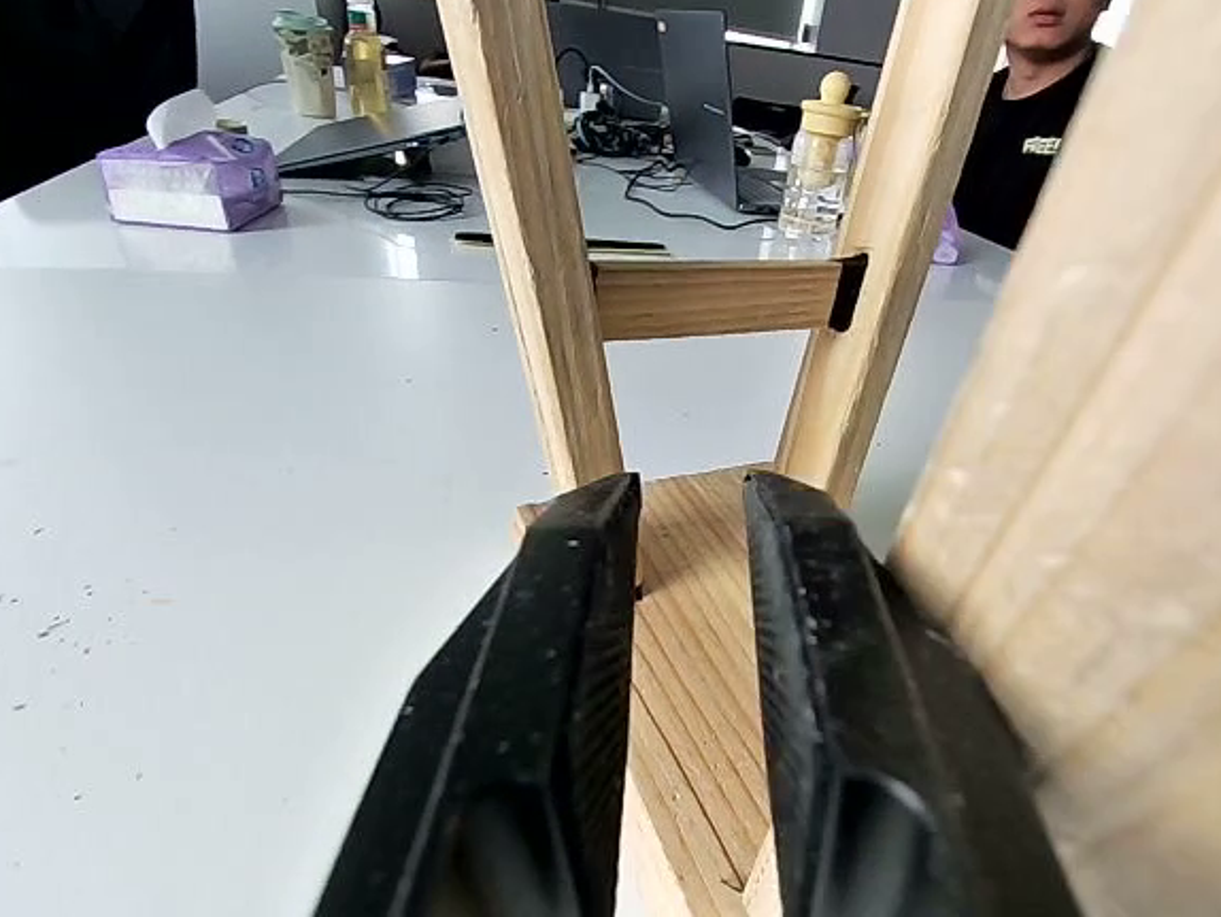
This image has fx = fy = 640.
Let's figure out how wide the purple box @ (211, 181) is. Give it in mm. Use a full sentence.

The real-world width of the purple box @ (211, 181) is close to 76 mm.

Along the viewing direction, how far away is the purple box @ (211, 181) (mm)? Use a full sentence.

The depth of the purple box @ (211, 181) is 553 mm.

